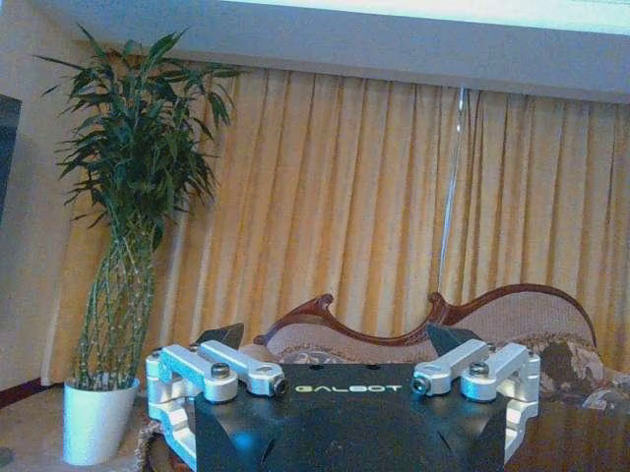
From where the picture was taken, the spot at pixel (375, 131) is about 2.61 m away.
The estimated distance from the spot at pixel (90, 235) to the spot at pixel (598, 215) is 3.38 m.
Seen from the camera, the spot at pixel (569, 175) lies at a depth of 2.56 m.
